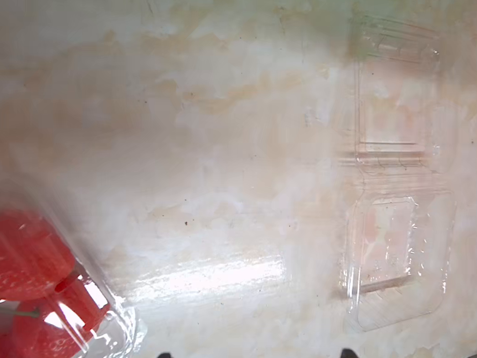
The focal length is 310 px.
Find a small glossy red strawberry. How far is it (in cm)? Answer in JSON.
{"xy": [49, 343], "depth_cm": 14.0}
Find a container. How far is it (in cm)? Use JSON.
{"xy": [401, 215], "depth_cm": 26.9}
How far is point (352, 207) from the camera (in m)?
0.245
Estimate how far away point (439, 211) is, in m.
0.288
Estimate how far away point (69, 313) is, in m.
0.142
